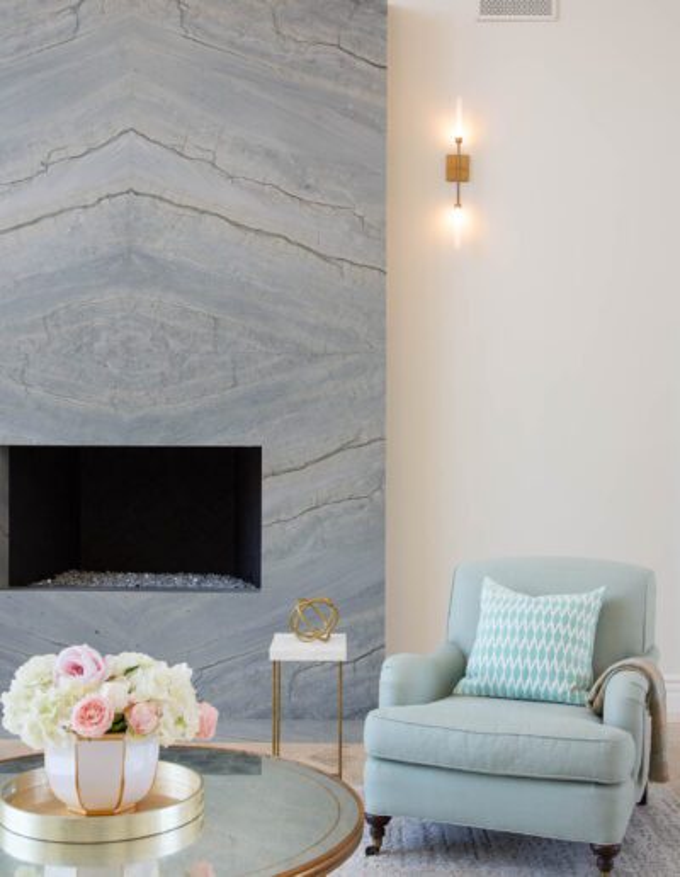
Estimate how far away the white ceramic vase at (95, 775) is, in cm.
218.0
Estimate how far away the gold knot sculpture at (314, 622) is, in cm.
461.3
